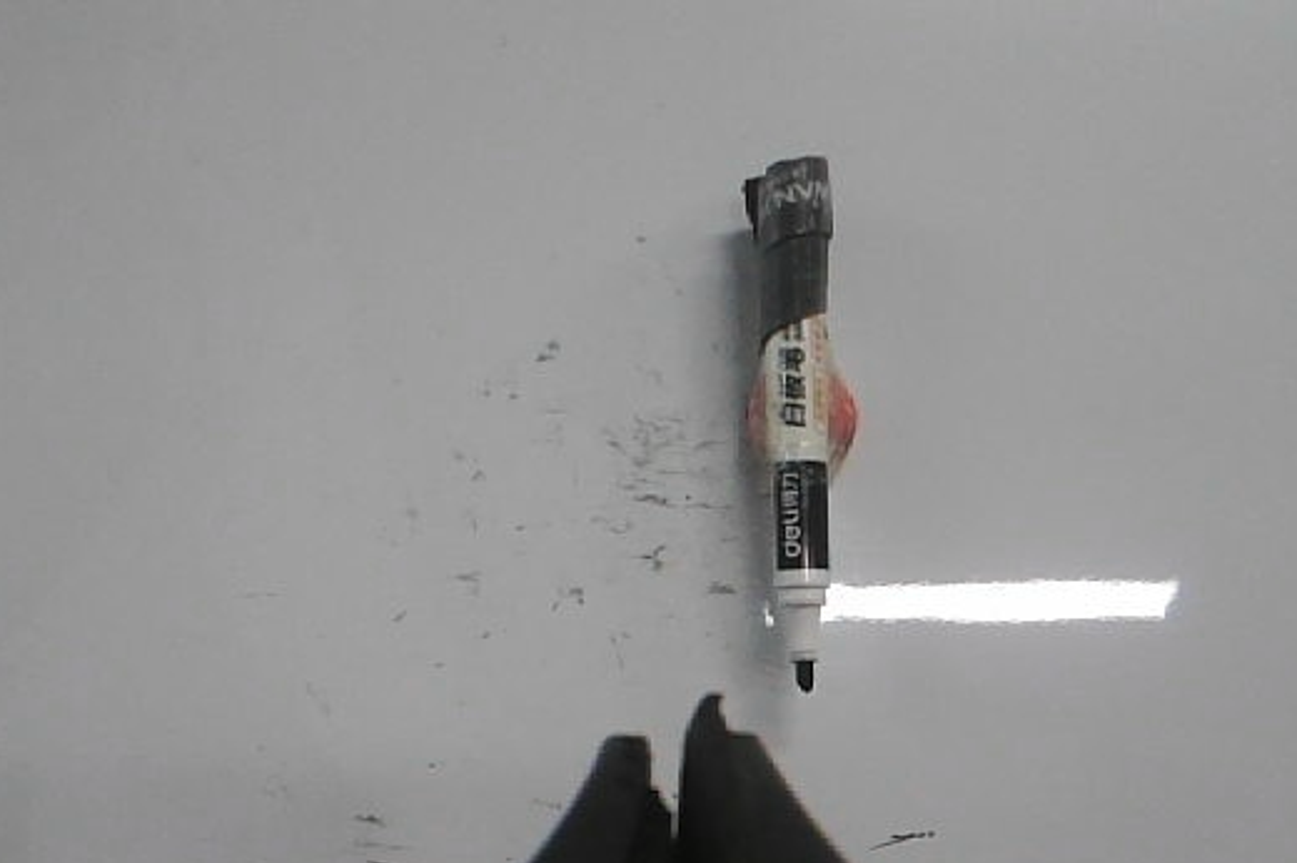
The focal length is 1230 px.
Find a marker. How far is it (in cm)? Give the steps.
Pixel: (799, 412)
Edges: (796, 160), (807, 689)
Apparent size = sqrt((807 - 796)^2 + (689 - 160)^2) = 529 px
Real size: about 13.5 cm
Distance from the camera = focal length * real size / apparent size = 1230 * 13.5 / 529 = 31.4 cm
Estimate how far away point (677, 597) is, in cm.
33.5
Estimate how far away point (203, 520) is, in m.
0.335
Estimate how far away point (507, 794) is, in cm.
32.9
